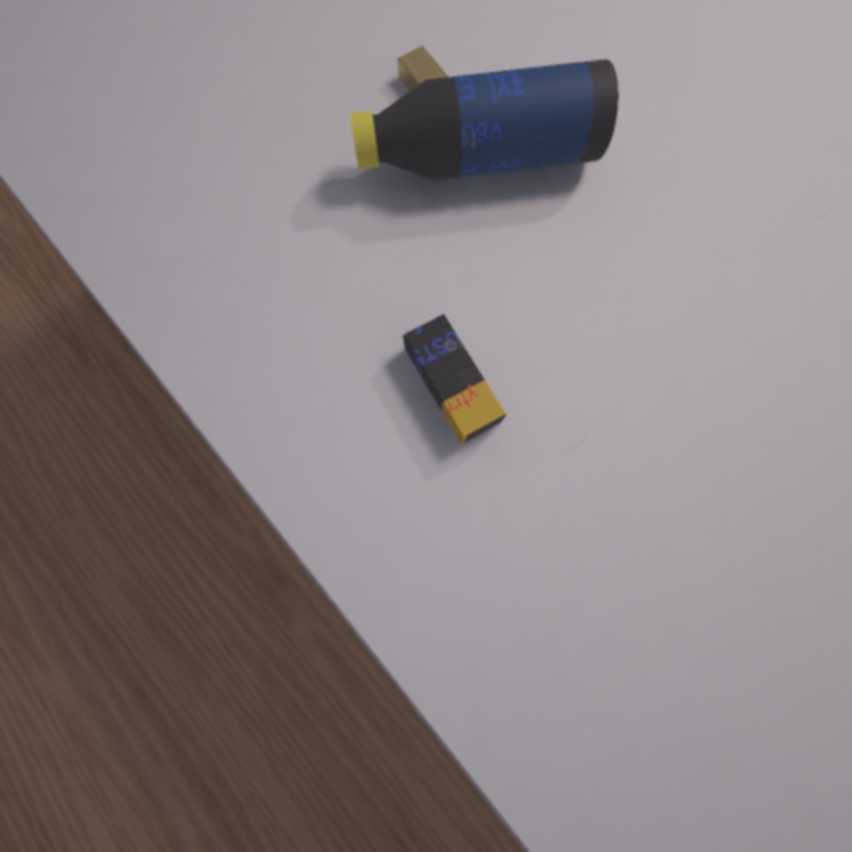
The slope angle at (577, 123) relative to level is 55°.
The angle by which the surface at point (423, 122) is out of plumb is 50°.
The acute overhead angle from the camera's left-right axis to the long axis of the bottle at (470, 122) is 8°.
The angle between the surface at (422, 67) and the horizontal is 0°.
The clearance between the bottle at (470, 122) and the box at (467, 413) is 94 mm.
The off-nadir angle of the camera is 13°.
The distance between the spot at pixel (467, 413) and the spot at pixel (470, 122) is 169 mm.
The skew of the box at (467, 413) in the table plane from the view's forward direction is 28°.
